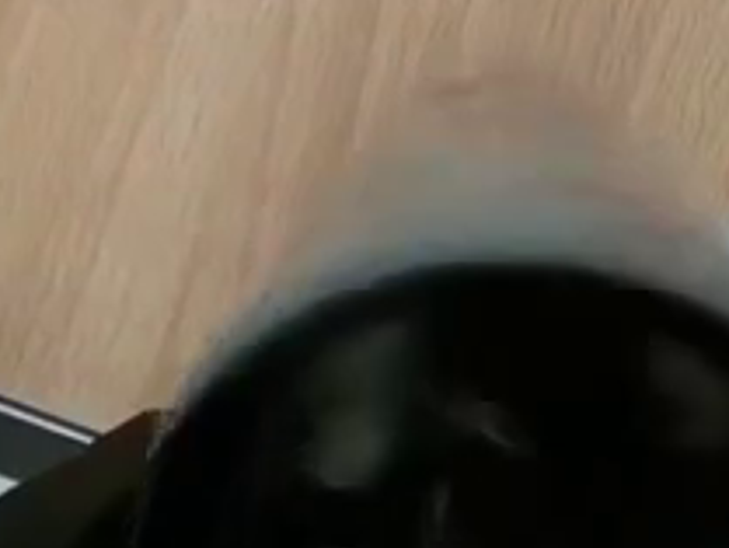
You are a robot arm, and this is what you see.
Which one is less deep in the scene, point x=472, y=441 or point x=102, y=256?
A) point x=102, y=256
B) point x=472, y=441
B

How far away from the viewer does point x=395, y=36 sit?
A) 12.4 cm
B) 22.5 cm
B

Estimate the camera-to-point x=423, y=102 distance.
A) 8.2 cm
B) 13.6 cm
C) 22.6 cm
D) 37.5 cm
C

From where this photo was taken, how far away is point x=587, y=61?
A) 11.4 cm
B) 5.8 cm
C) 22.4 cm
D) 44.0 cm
C

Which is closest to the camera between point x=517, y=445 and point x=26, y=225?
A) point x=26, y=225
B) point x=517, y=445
B

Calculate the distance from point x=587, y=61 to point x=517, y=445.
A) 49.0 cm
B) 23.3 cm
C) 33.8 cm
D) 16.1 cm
D

